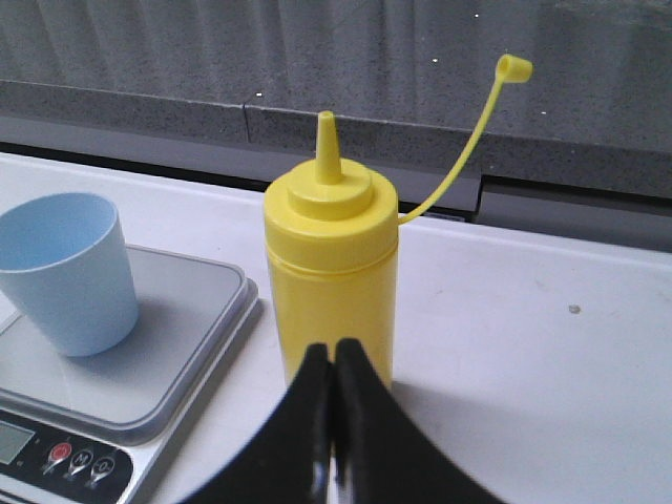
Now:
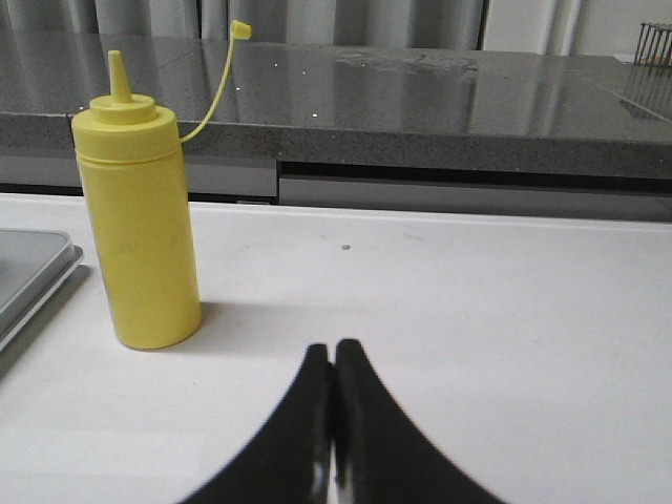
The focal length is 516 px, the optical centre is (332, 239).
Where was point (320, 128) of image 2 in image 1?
[556, 140]
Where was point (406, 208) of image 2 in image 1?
[657, 245]
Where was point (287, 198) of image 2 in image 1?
[488, 214]
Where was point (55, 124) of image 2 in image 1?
[231, 115]
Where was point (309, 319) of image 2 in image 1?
[532, 438]
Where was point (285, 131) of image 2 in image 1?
[503, 140]
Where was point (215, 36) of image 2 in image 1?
out of view
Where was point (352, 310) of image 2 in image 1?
[593, 431]
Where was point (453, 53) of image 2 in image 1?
out of view
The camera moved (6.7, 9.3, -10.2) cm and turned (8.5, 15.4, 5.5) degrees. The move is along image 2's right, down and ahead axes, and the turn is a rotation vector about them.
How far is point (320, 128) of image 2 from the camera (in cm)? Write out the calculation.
Match in image 1: (556, 140)
Lens distortion: small
With the camera's turn undone = (556, 140) rotated by (-8.5, -15.4, -5.5) degrees = (397, 210)
Shift in y = 210 - 128 = 82 px
Pixels from centre = 210 - 239 = -29 px
Depth = (focal length * move down - pixels from centre * move ahead) / shift = (516 * 9.3 - (-29) * (-10.2)) / 82 = (4798.8 - 295.8) / 82 = 4503 / 82 = 54.9 cm
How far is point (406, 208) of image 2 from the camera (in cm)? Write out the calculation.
Match in image 1: (657, 245)
Lens distortion: small
With the camera's turn undone = (657, 245) rotated by (-8.5, -15.4, -5.5) degrees = (492, 296)
Shift in y = 296 - 208 = 88 px
Pixels from centre = 296 - 239 = 57 px
Depth = (focal length * move down - pixels from centre * move ahead) / shift = (516 * 9.3 - 57 * (-10.2)) / 88 = (4798.8 - (-581.4)) / 88 = 5380.2 / 88 = 61.1 cm
